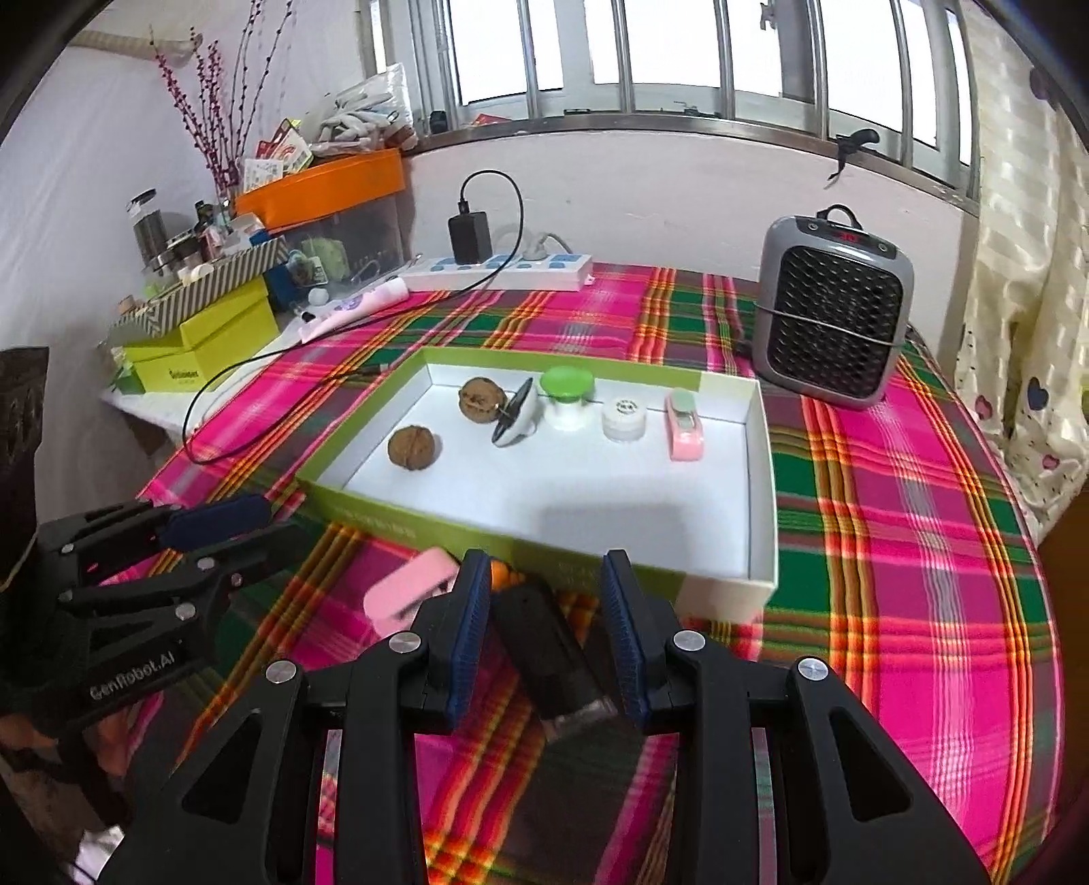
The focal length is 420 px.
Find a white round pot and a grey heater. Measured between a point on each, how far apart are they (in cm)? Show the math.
White round pot: pixel (623, 419), depth: about 24.1 cm
Grey heater: pixel (834, 320), depth: about 22.3 cm
Gap across the image: about 16.7 cm
Depth gap = 24.1 - 22.3 = 1.8 cm
Distance = sqrt(gap across the image^2 + depth gap^2) = sqrt(16.7^2 + 1.8^2) = 16.8 cm
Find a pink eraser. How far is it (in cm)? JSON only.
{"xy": [409, 589], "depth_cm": 16.7}
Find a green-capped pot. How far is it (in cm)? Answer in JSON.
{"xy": [567, 395], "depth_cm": 24.7}
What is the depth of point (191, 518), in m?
0.13
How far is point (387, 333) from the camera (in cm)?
41.8
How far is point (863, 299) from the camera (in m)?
0.20
